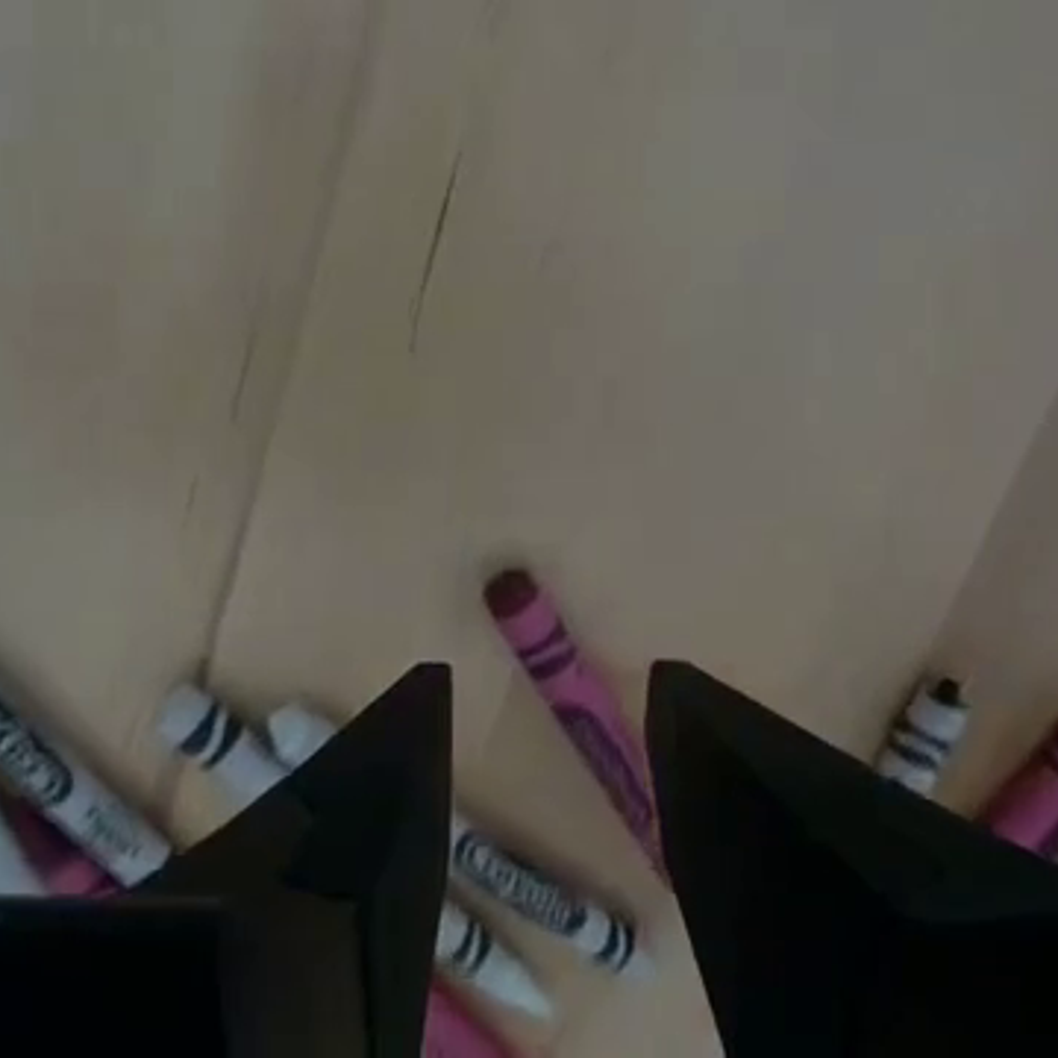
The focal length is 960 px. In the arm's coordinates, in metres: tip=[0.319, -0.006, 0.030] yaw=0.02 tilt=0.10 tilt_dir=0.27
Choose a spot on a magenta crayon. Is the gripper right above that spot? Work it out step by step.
Magenta crayon: at (583, 700)
Spot straight below the gripper: (513, 574)
Offset right in the picture ≈ 0.012 m
Offset up in the picture ≈ -0.021 m
Picture right, in the arm's axes = (cos(yaw), sin(yaw)) = (cos(0.02), sin(0.02)) = (1.000, 0.020)
Picture up, in the arm's axes = (-sin(yaw), cos(yaw)) = (-0.020, 1.000)
Move = offset right × picture right + offset up × picture up = 0.012 × (1.000, 0.020) + (-0.021) × (-0.020, 1.000) = (0.012, -0.021) m
New position = tip + move = (0.319, -0.006) + (0.012, -0.021) = (0.331, -0.027) m
Length of the move = √(0.012² + (-0.021)²) = 0.024 m
Lined up (within 0.02 m)? 0.024 ≥ 0.02, so no
